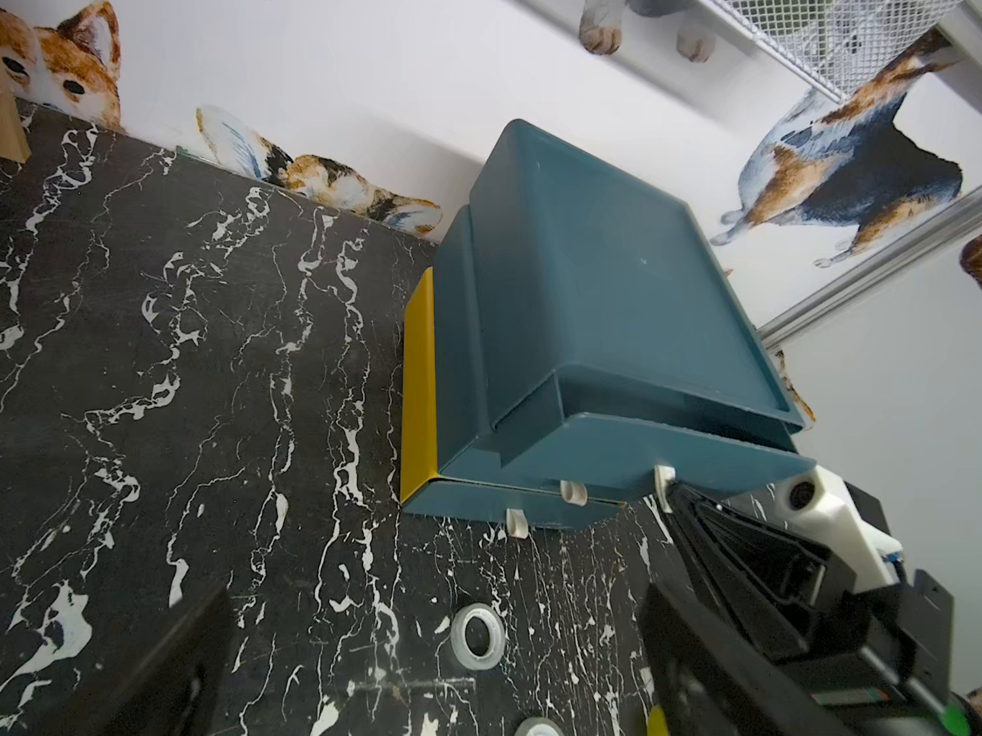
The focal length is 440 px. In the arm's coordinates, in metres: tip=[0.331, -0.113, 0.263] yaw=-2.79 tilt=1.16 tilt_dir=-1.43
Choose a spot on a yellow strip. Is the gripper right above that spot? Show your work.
Yellow strip: pixel (421, 331)
Going straight down, the gripper lands at: (268, 675)
Offset right in the image ≈ 0.071 m
Offset up in the image ≈ 0.243 m
Image right, in the arm's axes = (cos(yaw), sin(yaw)) = (cos(-2.79), sin(-2.79)) = (-0.939, -0.344)
Image up, in the arm's axes = (-sin(yaw), cos(yaw)) = (0.344, -0.939)
Move = offset right × image right + offset up × image up = 0.071 × (-0.939, -0.344) + 0.243 × (0.344, -0.939) = (0.017, -0.253) m
Goal = tip + move = (0.331, -0.113) + (0.017, -0.253) = (0.348, -0.366) m
Length of the move = √(0.017² + (-0.253)²) = 0.254 m
Lined up (within 0.02 m)? 0.254 ≥ 0.02, so no
